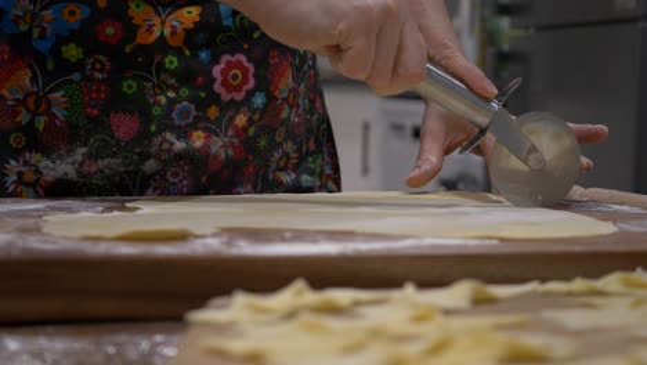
Q: So is the metal blade at (541, 179) further from the camera than 30 inches, would you say? Answer in JSON.
A: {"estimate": true}
Q: What depth would a depth sensor at the camera report for the dough at (329, 217) (inches)? Answer in JSON.
A: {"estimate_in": 33.7}
Q: Along the viewing direction, how far away is the pizza cutter handle at (456, 97) (inches)? Answer in JSON.
A: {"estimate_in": 37.9}
Q: does the pizza cutter at (517, 143) sit further than 90 inches away from the lens
Answer in JSON.
A: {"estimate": false}
Q: Judging from the image, how far is the pizza cutter handle at (456, 97) from the metal blade at (541, 179) (inches)? Answer in JSON.
A: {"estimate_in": 3.5}
Q: quick check: pixel (621, 311) or pixel (156, 101) closer to cam? Answer in JSON.
A: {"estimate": "pixel (621, 311)"}
Q: So how far away from us is pixel (87, 108) in this picture (inches)? Answer in JSON.
A: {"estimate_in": 38.8}
